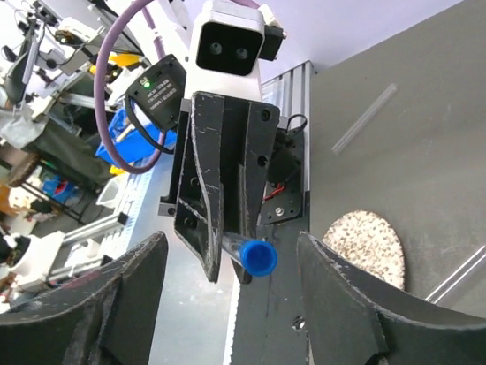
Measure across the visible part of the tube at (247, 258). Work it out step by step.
Physical size ≈ 1.1 cm
Edges: (245, 269), (252, 240)
Size in pixels = √((252 - 245)² + (269 - 240)²) = 30 px
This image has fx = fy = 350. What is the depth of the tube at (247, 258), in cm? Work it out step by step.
Distance from the camera = focal length × physical size / size in pixels = 350 × 1.1 / 30 = 12.8 cm
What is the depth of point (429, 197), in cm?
43.0
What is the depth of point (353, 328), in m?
0.075
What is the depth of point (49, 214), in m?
3.562
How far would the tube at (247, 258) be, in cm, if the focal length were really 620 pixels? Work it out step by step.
Distance from the camera = focal length × physical size / size in pixels = 620 × 1.1 / 30 = 22.7 cm
